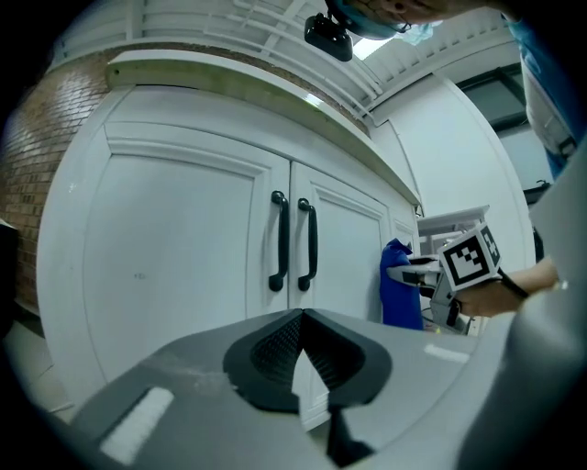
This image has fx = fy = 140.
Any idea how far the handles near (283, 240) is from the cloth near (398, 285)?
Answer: Looks like 0.243 m.
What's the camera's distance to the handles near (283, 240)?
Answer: Maybe 0.142 m.
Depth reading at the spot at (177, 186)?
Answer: Somewhere near 0.112 m.
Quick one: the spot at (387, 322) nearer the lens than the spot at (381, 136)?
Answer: Yes.
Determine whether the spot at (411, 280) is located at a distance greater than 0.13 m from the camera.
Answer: Yes.
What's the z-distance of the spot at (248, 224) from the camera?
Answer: Estimated at 0.149 m.
